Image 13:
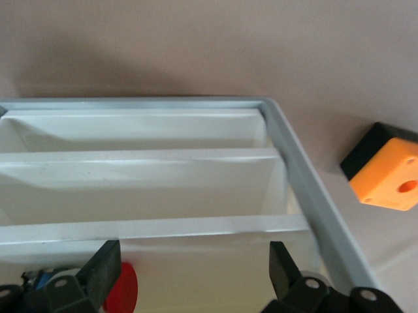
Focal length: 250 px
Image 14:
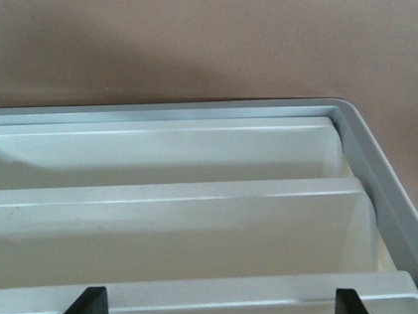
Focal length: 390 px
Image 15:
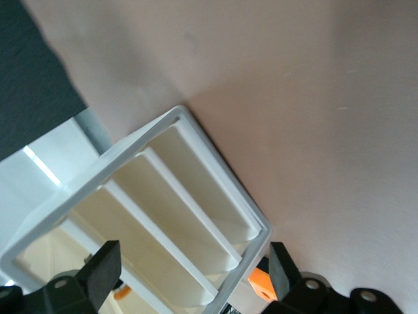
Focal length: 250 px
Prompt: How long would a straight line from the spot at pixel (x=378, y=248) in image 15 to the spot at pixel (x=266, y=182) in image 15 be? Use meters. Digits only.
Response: 0.164

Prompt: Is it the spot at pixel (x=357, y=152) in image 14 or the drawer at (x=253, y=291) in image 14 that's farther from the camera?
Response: spot at pixel (x=357, y=152) in image 14

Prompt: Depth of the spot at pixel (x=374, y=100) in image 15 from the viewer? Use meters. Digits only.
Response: 0.205

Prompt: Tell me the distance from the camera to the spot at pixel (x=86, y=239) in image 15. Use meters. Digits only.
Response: 0.305

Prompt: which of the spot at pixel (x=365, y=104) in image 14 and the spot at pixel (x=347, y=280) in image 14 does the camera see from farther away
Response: spot at pixel (x=365, y=104) in image 14

